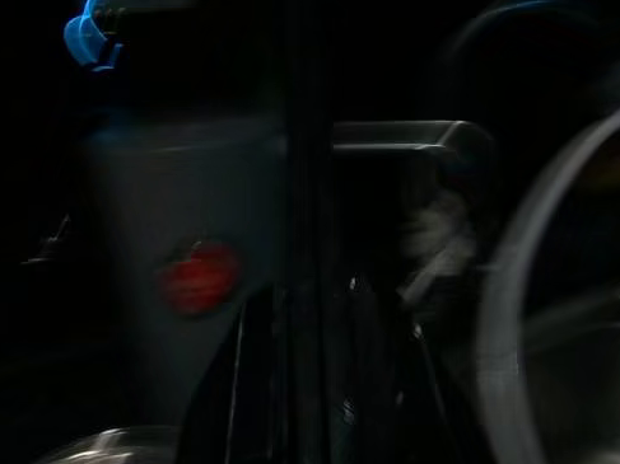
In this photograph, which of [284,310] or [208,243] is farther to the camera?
[208,243]

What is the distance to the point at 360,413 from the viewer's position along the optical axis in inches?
2.89

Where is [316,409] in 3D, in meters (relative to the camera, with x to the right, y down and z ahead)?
(0.001, 0.025, 0.073)

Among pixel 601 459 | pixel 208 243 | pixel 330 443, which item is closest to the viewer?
pixel 330 443

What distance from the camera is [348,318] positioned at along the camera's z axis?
0.09 meters

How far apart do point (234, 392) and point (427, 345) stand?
0.03 meters

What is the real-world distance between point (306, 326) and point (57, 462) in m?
0.28

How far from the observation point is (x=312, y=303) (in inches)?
3.44

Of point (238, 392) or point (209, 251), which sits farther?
point (209, 251)

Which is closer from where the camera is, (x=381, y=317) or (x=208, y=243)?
(x=381, y=317)

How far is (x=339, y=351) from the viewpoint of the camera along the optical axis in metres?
0.08

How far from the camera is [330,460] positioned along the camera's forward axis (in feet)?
0.23

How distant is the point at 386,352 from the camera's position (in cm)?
8.0

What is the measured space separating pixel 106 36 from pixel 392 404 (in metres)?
0.37

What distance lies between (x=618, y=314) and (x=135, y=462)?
0.51m

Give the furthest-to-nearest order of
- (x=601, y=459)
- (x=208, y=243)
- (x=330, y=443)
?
(x=601, y=459) → (x=208, y=243) → (x=330, y=443)

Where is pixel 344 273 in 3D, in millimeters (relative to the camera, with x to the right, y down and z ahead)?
(6, 7, 92)

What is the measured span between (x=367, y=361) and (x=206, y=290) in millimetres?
219

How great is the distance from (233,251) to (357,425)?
0.22m

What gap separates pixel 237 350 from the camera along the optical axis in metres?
0.08

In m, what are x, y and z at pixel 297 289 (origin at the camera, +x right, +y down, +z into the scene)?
(-0.002, 0.010, 0.089)

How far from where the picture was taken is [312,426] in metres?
0.07

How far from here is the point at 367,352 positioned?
8.1 centimetres
